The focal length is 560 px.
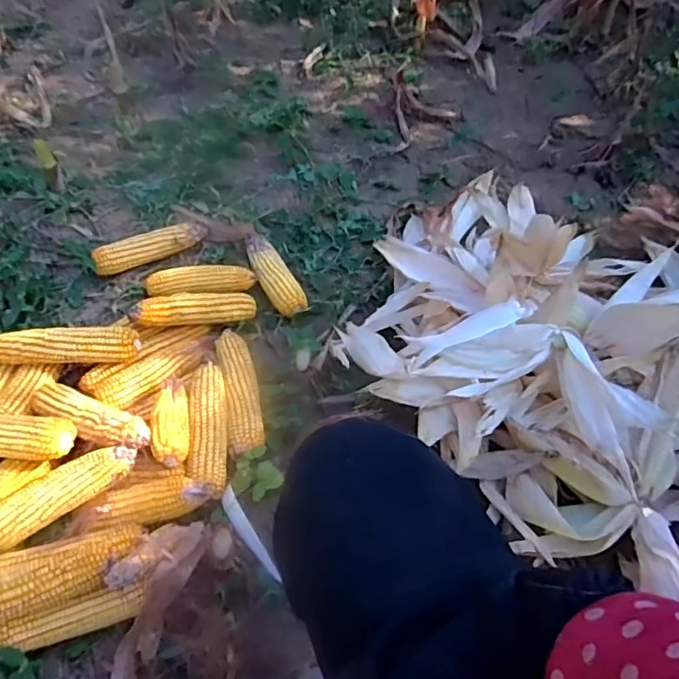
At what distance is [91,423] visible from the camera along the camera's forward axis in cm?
72.3

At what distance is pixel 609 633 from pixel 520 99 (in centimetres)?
144.8

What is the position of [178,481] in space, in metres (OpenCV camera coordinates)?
(-0.203, 0.180, 0.710)

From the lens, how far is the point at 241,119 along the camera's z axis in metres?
1.295

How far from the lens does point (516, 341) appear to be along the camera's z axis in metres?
0.768

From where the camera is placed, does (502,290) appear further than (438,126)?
No

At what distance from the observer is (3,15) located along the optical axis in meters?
1.540

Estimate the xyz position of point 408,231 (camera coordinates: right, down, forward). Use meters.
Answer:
(0.131, -0.205, 1.063)

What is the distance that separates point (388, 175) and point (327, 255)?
0.300 m

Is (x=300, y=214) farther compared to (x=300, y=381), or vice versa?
(x=300, y=214)

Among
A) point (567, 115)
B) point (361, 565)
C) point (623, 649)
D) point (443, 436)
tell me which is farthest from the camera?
point (567, 115)

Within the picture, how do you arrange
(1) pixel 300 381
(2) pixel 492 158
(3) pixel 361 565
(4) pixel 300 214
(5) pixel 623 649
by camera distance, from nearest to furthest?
(5) pixel 623 649 → (3) pixel 361 565 → (1) pixel 300 381 → (4) pixel 300 214 → (2) pixel 492 158

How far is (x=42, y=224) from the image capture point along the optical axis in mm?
1056

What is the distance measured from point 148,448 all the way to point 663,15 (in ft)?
6.129

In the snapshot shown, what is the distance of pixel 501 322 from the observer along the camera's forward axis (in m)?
0.770

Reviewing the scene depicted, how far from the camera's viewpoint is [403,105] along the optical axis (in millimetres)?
1359

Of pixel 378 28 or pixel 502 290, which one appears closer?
pixel 502 290

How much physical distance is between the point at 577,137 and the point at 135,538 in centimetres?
128.1

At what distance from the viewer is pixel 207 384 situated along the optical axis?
0.794 m

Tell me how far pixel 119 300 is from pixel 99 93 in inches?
28.55

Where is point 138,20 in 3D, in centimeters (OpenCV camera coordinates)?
(-55.6, -88.2, 155.5)

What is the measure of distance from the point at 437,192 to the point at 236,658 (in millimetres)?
935

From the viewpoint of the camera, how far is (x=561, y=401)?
78.8 cm
